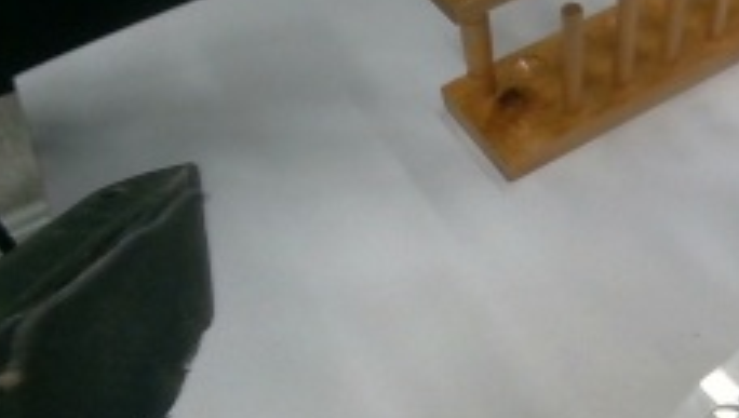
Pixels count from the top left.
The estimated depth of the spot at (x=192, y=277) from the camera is 8.7 cm.
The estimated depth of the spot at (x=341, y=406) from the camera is 28.2 cm.
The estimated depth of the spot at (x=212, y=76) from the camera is 43.8 cm.
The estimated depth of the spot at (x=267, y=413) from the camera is 28.8 cm.
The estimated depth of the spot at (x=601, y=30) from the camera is 36.2 cm.
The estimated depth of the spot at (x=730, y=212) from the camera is 29.2 cm.
